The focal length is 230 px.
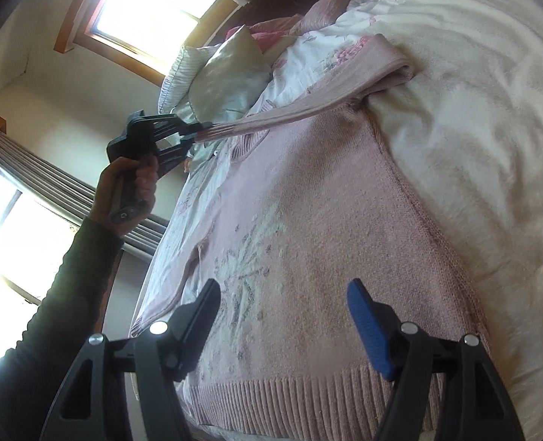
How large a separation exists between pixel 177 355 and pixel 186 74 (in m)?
1.19

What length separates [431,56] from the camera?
19.2 centimetres

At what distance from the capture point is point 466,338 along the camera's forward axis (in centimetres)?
5.5

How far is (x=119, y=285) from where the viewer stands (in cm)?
129.7

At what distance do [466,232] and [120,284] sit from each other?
1.72 metres

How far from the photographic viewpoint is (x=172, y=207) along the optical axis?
74.20 inches

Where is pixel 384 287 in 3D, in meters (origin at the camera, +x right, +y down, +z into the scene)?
(0.086, 0.051, 0.158)

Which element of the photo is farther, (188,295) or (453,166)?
(188,295)

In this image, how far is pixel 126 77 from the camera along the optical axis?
158.1cm

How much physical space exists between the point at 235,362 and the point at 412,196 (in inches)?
10.99

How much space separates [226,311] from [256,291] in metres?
0.08

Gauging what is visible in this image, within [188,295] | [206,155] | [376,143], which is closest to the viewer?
[376,143]

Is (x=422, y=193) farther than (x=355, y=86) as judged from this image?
No

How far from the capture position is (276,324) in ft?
0.77

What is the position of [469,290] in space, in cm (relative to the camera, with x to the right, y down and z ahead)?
(12.4, 4.3, 10.1)

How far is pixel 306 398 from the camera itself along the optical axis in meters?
0.17

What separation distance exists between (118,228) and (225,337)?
0.697ft

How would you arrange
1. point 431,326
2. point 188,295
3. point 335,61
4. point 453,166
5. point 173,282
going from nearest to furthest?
1. point 431,326
2. point 453,166
3. point 335,61
4. point 188,295
5. point 173,282

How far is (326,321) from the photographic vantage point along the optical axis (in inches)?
7.45

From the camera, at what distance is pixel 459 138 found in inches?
5.59

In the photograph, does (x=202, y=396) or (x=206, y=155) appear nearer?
(x=202, y=396)

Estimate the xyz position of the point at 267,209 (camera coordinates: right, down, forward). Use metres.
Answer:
(-0.005, -0.017, 0.352)

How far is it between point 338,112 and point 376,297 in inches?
10.36
